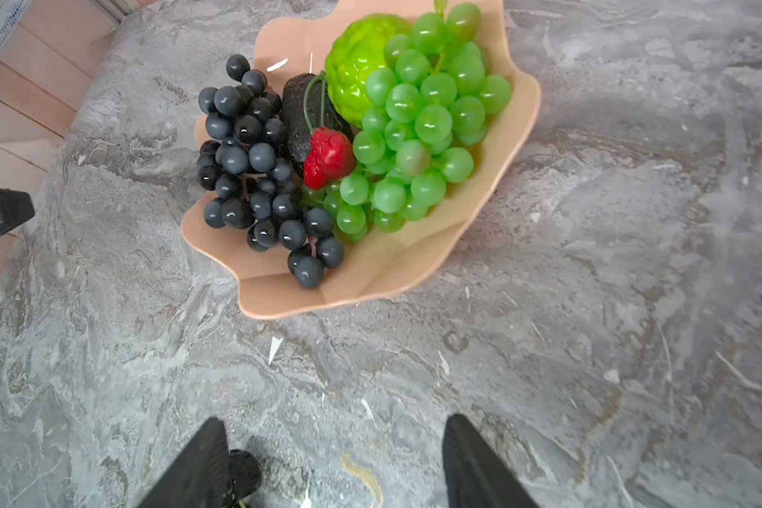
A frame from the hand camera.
How far are the gripper fingertips from the half-hidden avocado @ x=297, y=112? In inches, please. Reply in plain English.
Answer: From the end effector fingertips to the half-hidden avocado @ x=297, y=112 it is 8.7 inches.
Should the end effector go left or right so it's aligned with the peach fruit bowl @ x=377, y=268? Reply in plain English.
Answer: Compared with the jaws, the peach fruit bowl @ x=377, y=268 is off to the right.
What is the forward (approach-axis) distance from the jaw tips to the peach fruit bowl @ x=377, y=268? In inches, please. Reply in plain English.
Answer: The remaining forward travel before the fingers are even with the peach fruit bowl @ x=377, y=268 is 4.8 inches.
